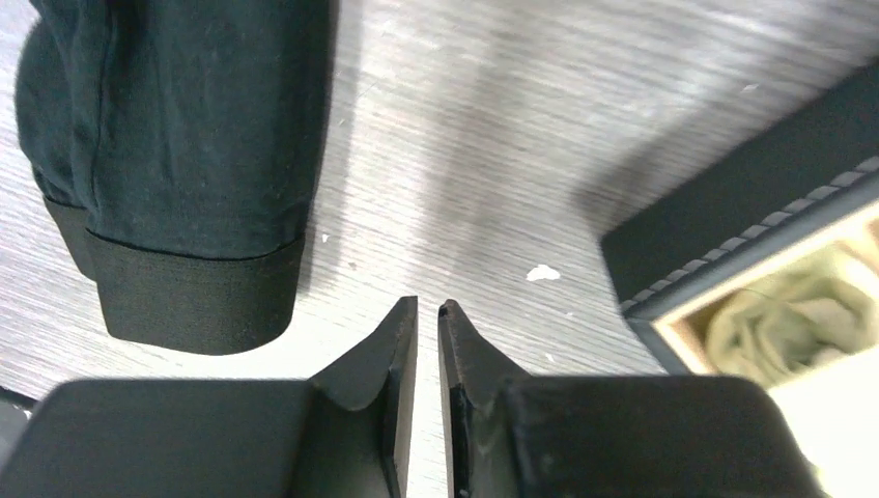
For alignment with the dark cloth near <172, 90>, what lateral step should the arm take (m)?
Left by 0.070 metres.
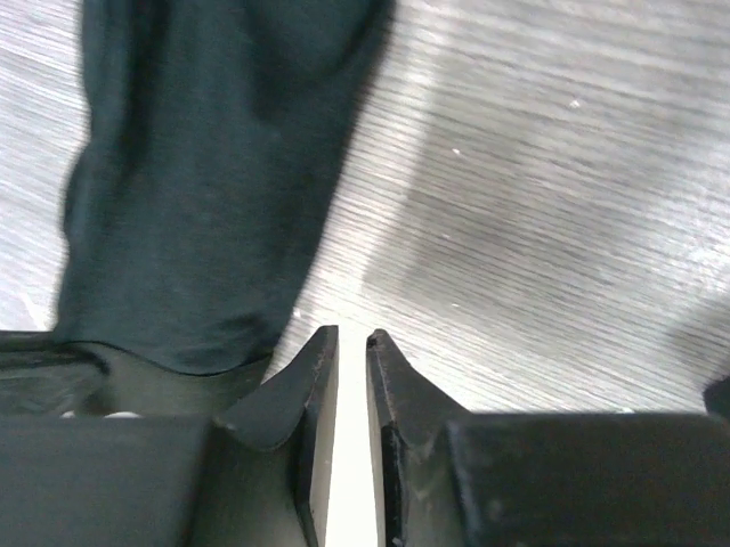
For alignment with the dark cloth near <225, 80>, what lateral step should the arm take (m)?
Left by 0.037 metres.
